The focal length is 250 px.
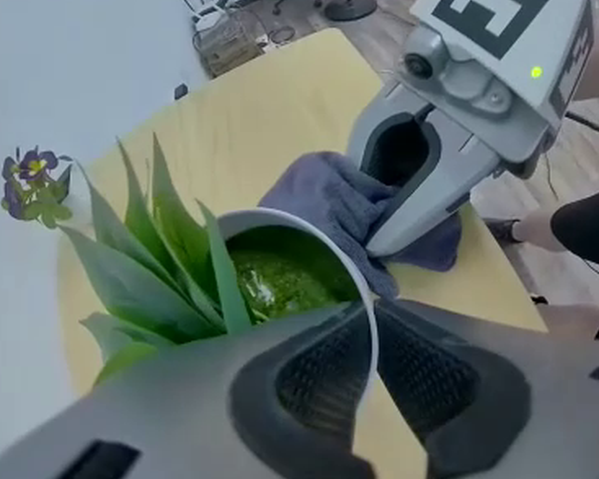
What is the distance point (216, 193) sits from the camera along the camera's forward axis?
0.29 metres

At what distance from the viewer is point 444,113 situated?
10.6cm

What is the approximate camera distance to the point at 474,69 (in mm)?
79

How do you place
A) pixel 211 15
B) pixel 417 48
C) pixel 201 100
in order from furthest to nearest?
pixel 211 15, pixel 201 100, pixel 417 48

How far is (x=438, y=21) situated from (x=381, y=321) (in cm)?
14.6

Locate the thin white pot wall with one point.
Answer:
(363, 284)

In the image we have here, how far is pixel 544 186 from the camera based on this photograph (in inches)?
28.62

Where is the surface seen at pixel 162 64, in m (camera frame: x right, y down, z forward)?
(-0.696, -0.761, 0.954)

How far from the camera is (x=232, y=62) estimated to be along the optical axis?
1408 mm

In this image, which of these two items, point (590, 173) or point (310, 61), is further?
point (590, 173)

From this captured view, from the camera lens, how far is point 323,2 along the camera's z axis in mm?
1494

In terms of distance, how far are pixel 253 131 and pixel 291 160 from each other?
74 mm

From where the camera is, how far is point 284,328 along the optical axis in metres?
0.09

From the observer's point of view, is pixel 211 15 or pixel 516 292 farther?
pixel 211 15

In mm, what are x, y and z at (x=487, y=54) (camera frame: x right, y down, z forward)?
(73, -74, 62)

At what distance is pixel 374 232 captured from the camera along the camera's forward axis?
14.2cm

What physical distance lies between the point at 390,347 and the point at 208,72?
1937mm

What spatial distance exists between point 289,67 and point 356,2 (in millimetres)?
1920
